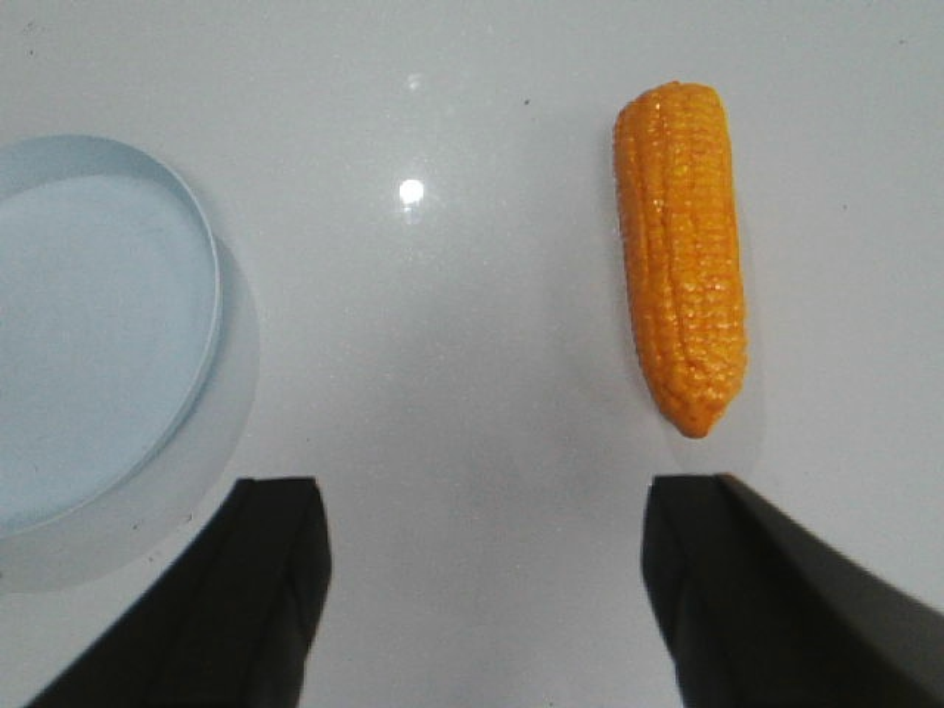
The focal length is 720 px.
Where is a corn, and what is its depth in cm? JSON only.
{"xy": [670, 136], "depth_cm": 26.8}
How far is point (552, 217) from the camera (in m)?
0.31
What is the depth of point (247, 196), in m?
0.34
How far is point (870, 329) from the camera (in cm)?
27.9
